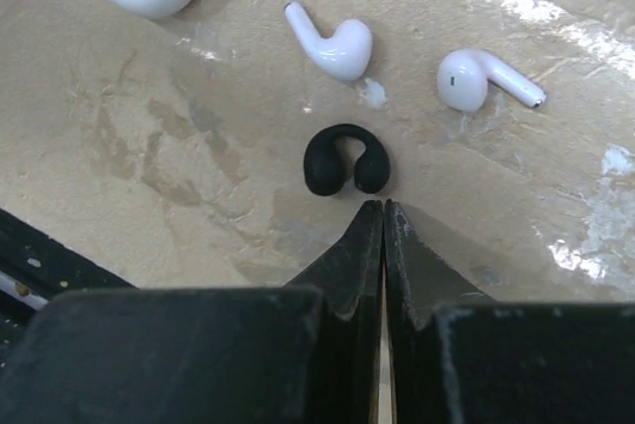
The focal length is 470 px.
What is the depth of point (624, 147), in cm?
13.9
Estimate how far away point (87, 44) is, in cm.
16.4
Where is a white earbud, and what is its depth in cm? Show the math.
Location: (343, 55)
Opposite edges: (296, 35), (369, 56)
Apparent size = sqrt((369 - 296)^2 + (56 - 35)^2) = 76 px
True size ≈ 2.3 cm
Distance = focal length * true size / apparent size = 470 * 2.3 / 76 = 14.2 cm
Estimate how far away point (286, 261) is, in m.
0.17
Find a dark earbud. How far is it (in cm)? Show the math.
Location: (324, 165)
Opposite edges: (304, 161), (388, 157)
Apparent size = sqrt((388 - 304)^2 + (161 - 157)^2) = 84 px
True size ≈ 2.7 cm
Distance = focal length * true size / apparent size = 470 * 2.7 / 84 = 15.1 cm
